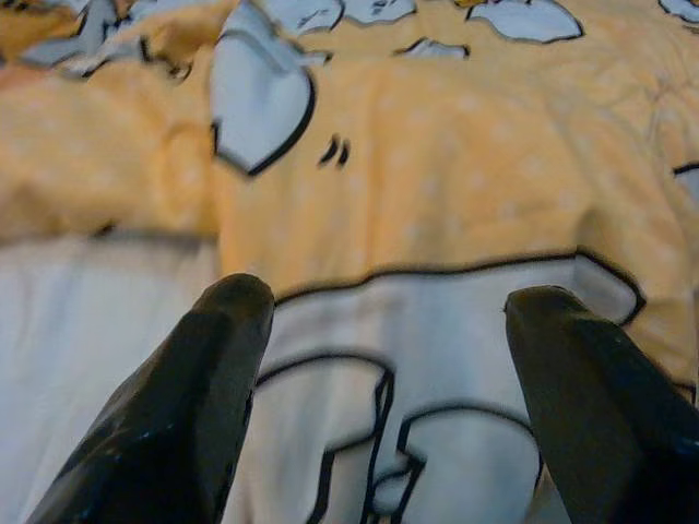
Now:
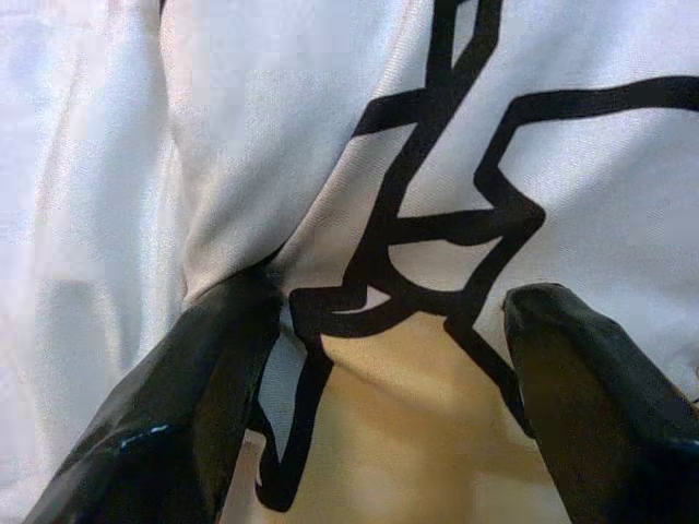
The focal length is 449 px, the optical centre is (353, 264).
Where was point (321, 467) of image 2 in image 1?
out of view
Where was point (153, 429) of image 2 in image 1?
on the gripper
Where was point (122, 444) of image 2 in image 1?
on the gripper
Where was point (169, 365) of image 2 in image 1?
on the gripper
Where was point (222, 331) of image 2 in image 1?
on the gripper
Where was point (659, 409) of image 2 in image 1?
on the gripper
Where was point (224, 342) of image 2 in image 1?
on the gripper
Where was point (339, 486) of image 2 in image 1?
out of view
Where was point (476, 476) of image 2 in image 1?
out of view
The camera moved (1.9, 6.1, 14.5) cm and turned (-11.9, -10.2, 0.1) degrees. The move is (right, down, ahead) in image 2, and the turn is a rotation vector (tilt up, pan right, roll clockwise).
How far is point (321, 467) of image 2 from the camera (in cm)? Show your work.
In image 1: out of view, so can't triangulate
Depth by eye: about 11.4 cm
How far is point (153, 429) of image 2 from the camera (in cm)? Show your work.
In image 1: it moves with the camera, so can't triangulate
Depth by eye: about 5.8 cm
